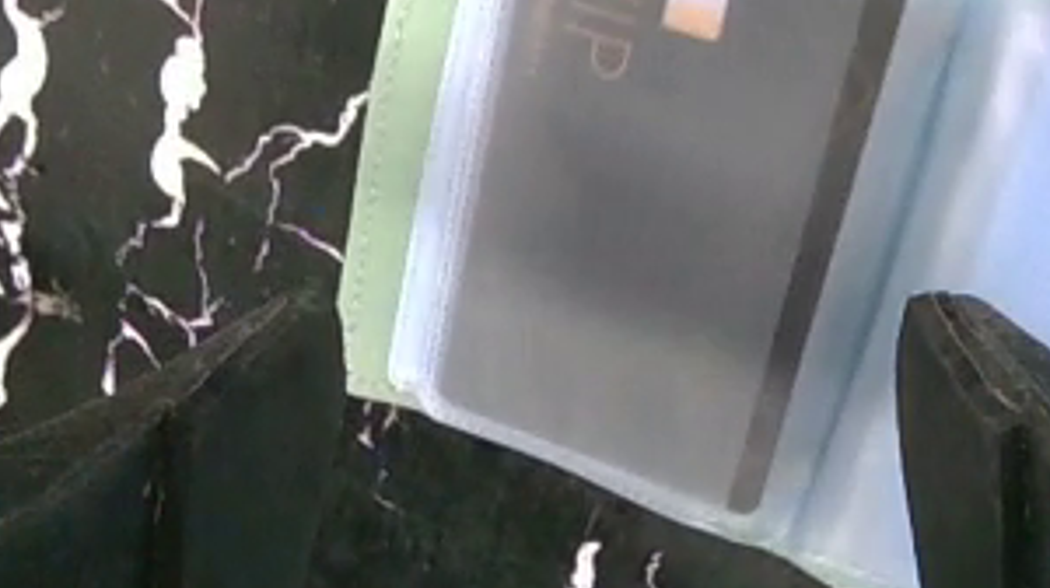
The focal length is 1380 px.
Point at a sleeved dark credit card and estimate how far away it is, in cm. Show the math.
Position in the image: (694, 64)
Opposite edges: (484, 147), (834, 246)
Span in the image = √((834 - 484)² + (246 - 147)²) = 364 px
Physical span ≈ 5.5 cm
Depth = focal length · physical span / span in the image = 1380 · 5.5 / 364 = 20.9 cm
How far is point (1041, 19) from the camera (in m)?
0.183
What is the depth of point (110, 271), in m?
0.250
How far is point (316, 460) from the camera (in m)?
0.140
